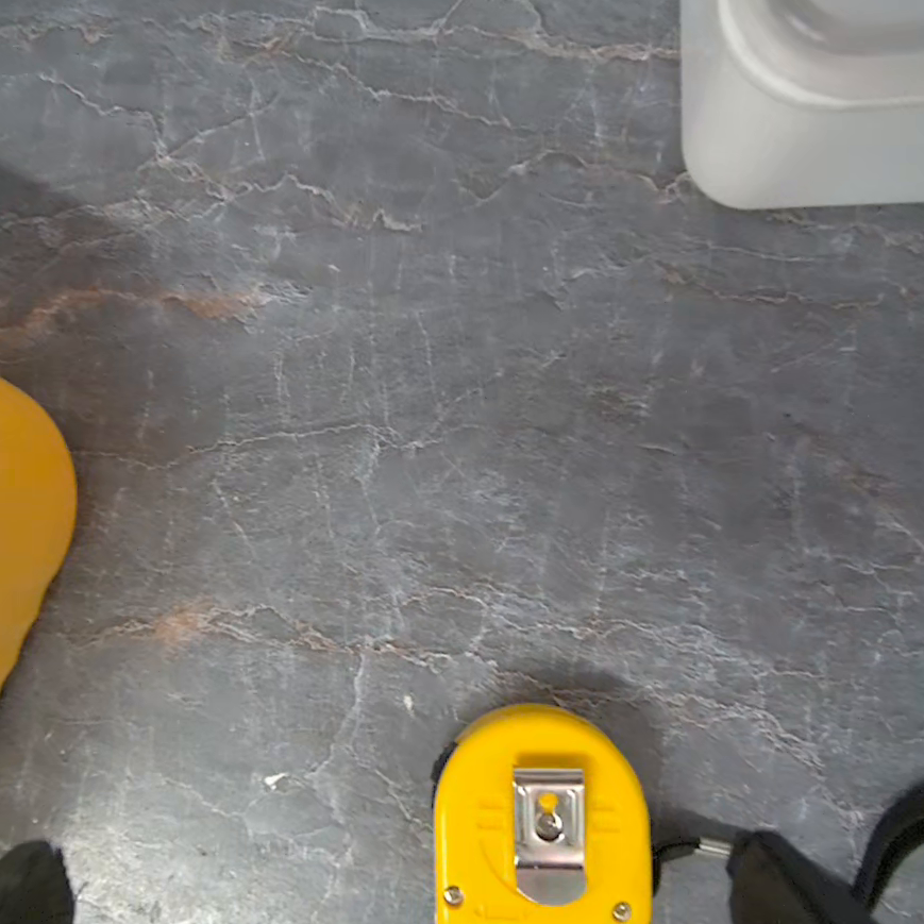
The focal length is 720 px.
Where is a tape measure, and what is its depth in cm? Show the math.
Position in the image: (544, 868)
Edges: (435, 822), (649, 822)
Apparent size = 649 − 435 = 214 px
Actual size ≈ 5.7 cm
Distance = focal length × actual size ÷ apparent size = 720 × 5.7 ÷ 214 = 19.2 cm
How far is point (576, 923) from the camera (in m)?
0.19
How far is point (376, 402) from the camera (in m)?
0.23
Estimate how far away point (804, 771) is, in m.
0.20
